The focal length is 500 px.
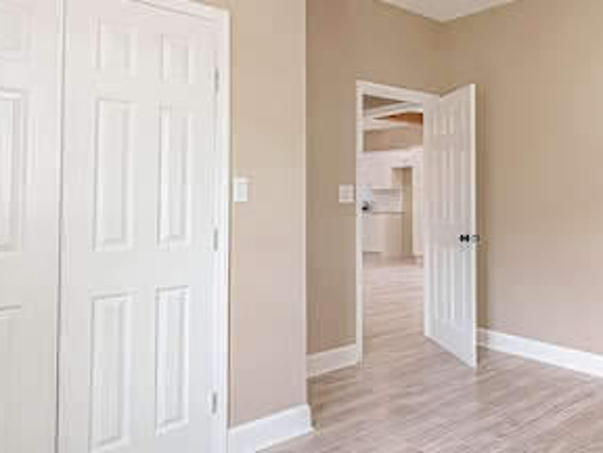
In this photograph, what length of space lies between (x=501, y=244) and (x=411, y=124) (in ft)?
16.1

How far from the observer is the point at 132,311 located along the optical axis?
2.36 m

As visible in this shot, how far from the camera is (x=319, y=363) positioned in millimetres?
3747

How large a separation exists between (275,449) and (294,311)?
0.66m

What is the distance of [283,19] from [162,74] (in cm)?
72

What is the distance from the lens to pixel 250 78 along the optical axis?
2543 millimetres

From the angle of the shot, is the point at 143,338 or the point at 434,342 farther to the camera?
the point at 434,342

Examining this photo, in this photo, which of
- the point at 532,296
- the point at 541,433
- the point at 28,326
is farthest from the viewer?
the point at 532,296

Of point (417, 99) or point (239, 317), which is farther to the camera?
point (417, 99)

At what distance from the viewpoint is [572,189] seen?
10.9 ft

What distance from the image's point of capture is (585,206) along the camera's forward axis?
10.6ft

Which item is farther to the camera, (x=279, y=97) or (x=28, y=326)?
(x=279, y=97)

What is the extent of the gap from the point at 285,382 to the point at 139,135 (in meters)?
1.42

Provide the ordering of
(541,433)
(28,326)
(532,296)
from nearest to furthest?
(28,326) < (541,433) < (532,296)

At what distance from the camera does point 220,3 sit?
2.44m

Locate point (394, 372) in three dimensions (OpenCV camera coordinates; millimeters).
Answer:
(707, 1026, 3631)

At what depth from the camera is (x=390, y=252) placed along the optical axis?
10.4 metres

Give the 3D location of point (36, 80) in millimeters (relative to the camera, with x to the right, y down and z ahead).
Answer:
(-958, -566, 2106)

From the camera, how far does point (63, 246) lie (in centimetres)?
220

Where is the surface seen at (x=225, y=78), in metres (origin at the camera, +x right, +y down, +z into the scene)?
(-0.33, -0.71, 2.46)

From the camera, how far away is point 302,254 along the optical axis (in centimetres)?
276

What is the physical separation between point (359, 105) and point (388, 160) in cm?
692

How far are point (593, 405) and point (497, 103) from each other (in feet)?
7.60
